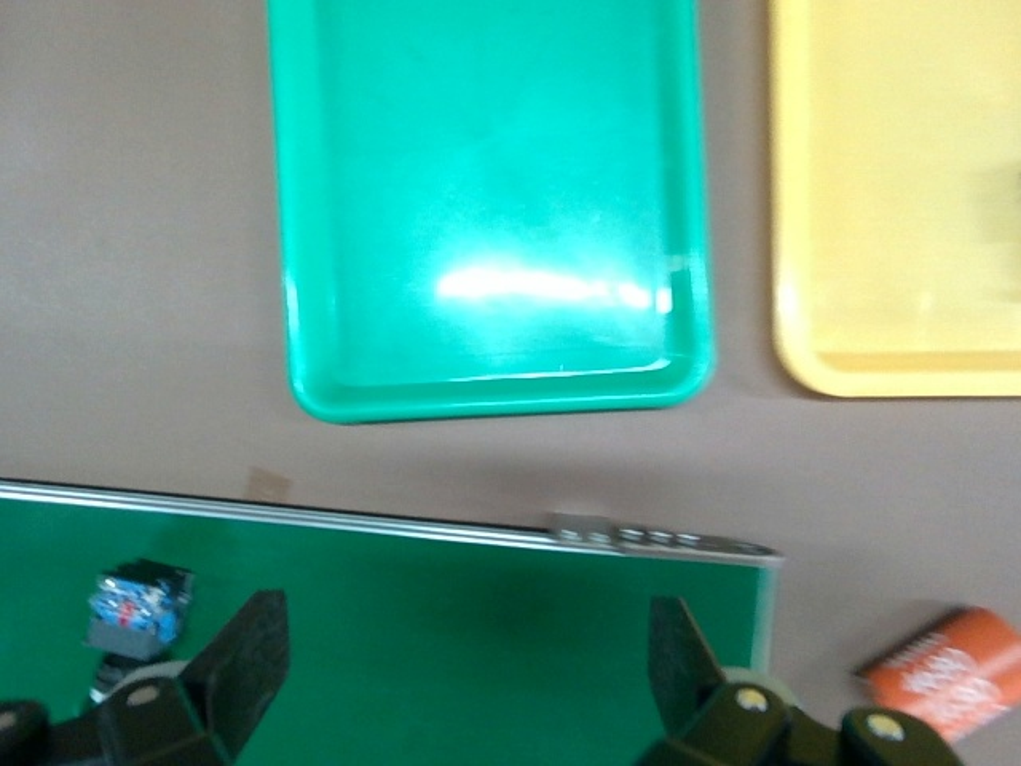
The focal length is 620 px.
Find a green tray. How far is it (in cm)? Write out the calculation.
Pixel: (490, 160)
Endpoints: (282, 212), (704, 192)
Size in pixels = √((704 - 282)² + (212 - 192)²) = 422 px
Physical size ≈ 25.1 cm
Distance = focal length · physical size / size in pixels = 620 · 25.1 / 422 = 36.9 cm
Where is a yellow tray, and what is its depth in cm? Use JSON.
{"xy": [898, 94], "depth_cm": 35.6}
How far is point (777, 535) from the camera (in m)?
0.370
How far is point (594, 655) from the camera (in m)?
0.315
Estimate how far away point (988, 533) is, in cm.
35.8
